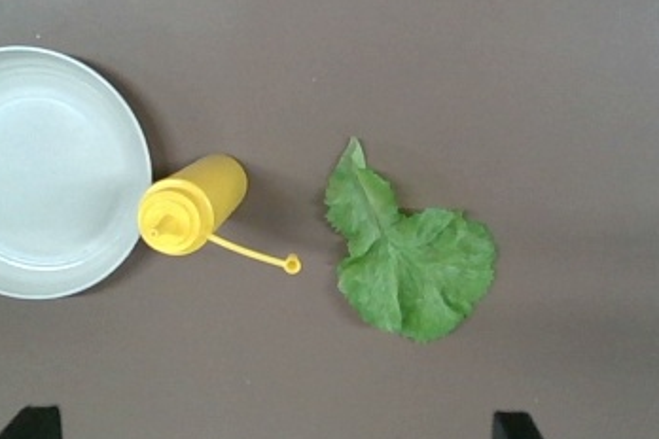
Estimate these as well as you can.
Would a gripper moving from the lettuce leaf to the yellow squeeze bottle at pixel (182,210) need to go leftward in the frame?
Options: yes | no
Answer:
yes
Measuring the gap starting at the lettuce leaf and ending at the gripper, which direction would the ruler point, from the camera's view, right or left?
Options: right | left
Answer:
left
Hit the yellow squeeze bottle at pixel (182,210) sideways toward the farthest side edge of the frame. Which way is that, left or right?
Options: right | left
Answer:
right
